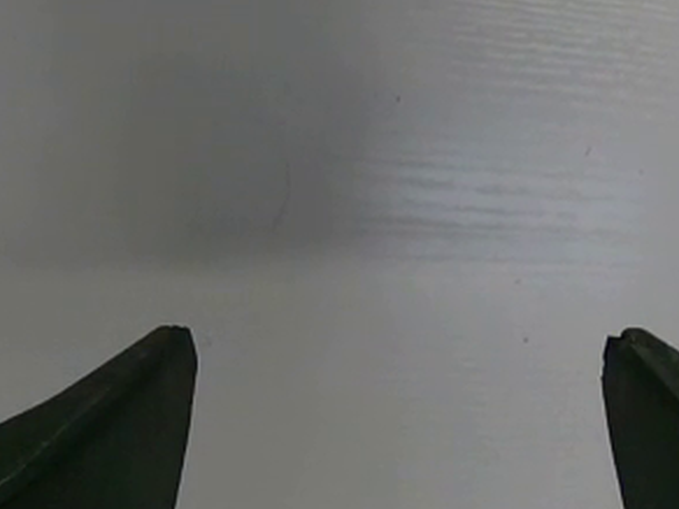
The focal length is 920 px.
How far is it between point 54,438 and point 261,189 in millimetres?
143

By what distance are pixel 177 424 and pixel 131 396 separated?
0.082 ft

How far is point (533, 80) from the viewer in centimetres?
22.3

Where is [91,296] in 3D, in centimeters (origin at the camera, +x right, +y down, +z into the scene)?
(-6.7, 1.1, 25.5)

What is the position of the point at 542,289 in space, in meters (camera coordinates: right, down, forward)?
(0.057, 0.010, 0.253)

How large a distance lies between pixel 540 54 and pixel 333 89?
0.169 feet

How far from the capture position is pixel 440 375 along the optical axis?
26.8 cm

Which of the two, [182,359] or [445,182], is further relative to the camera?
[445,182]

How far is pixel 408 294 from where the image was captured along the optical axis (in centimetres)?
25.4

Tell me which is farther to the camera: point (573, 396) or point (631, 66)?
point (573, 396)

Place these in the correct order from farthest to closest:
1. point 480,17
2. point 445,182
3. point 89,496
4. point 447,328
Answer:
1. point 447,328
2. point 445,182
3. point 480,17
4. point 89,496

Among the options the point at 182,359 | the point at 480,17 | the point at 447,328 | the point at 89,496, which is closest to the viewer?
the point at 89,496

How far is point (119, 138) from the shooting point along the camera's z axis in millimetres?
231

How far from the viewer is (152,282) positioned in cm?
25.2

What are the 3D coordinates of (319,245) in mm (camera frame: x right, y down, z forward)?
(-5, -3, 246)

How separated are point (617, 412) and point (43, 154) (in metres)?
0.157

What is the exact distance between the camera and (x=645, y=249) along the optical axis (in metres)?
0.247

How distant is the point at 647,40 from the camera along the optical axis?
0.217 meters

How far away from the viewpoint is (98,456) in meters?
0.106

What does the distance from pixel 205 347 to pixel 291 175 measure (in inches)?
2.33

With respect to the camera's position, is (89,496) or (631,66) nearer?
(89,496)

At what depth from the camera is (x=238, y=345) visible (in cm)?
26.3

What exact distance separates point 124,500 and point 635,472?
70 mm
